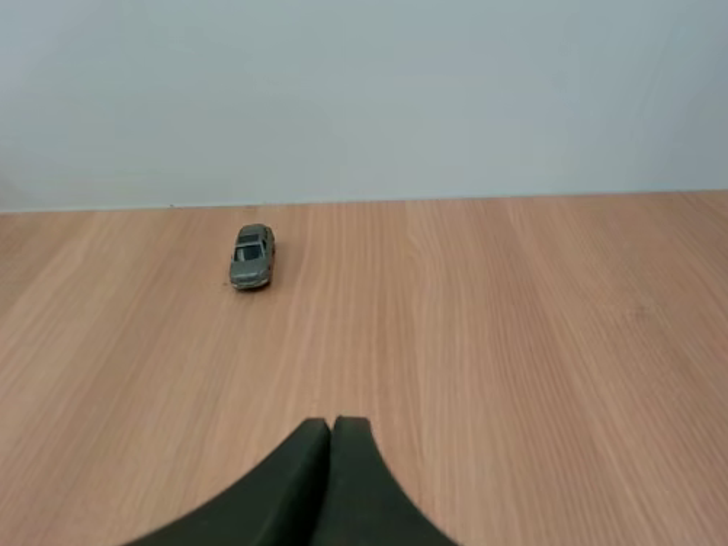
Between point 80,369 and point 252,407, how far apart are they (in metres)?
0.110

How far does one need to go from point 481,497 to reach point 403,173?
29.6 cm

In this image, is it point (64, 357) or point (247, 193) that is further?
point (247, 193)

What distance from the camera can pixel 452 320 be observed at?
34.7 centimetres

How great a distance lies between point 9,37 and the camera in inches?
16.63

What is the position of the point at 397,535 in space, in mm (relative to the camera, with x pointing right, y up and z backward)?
(4, -32, -67)

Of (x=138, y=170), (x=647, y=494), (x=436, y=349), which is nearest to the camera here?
(x=647, y=494)

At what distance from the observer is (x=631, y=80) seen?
424 millimetres

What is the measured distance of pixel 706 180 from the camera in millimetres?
470

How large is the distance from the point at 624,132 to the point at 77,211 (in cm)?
46.6

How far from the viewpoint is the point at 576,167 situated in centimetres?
46.6

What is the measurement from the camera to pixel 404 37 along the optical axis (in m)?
0.413

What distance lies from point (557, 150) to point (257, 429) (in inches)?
12.96

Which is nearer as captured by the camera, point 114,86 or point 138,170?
point 114,86

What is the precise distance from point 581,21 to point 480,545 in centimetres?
36.1

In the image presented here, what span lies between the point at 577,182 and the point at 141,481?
0.396 metres

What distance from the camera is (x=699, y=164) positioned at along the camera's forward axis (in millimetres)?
461

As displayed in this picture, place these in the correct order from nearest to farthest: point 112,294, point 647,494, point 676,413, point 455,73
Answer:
1. point 647,494
2. point 676,413
3. point 112,294
4. point 455,73

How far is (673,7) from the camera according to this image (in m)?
0.394

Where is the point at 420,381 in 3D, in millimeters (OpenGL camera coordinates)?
(31, -59, -304)

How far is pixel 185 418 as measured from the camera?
29.3 centimetres

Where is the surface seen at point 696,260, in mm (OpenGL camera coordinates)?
(237, 9, -385)

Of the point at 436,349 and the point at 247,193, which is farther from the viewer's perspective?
the point at 247,193
